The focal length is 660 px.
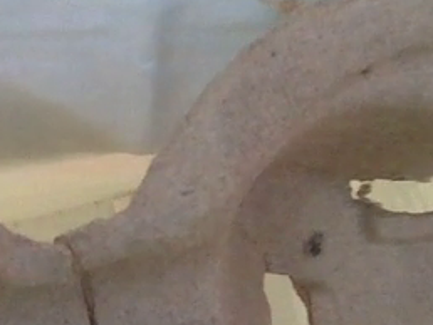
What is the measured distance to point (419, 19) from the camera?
6.8 centimetres

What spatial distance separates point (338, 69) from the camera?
0.219 feet

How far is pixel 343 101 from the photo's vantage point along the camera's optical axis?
70mm

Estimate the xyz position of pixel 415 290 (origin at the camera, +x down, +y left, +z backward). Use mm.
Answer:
(18, -27, -95)

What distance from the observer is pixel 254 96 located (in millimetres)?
65

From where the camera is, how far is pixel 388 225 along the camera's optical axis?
93mm

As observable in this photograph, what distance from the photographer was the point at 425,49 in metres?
0.070

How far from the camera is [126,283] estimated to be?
0.067 m

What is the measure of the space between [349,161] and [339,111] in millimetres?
18

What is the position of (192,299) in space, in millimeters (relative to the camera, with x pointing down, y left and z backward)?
(14, 3, -68)

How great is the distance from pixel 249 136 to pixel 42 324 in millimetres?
29

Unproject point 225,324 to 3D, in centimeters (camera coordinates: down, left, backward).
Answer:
(1.7, -0.1, -7.0)

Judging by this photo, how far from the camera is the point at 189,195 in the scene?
0.211 feet

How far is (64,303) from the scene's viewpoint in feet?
0.217

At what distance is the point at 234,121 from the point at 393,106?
0.78 inches
